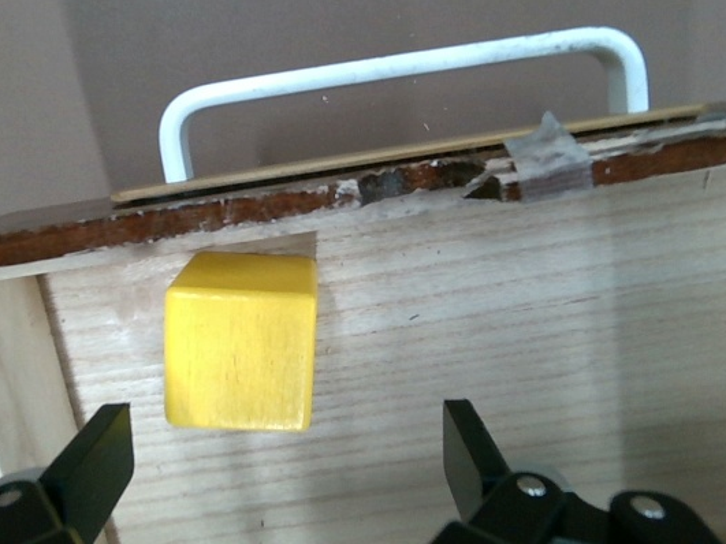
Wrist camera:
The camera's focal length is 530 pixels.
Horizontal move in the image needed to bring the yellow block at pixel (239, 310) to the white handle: right.
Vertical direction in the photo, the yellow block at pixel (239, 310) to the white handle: up.
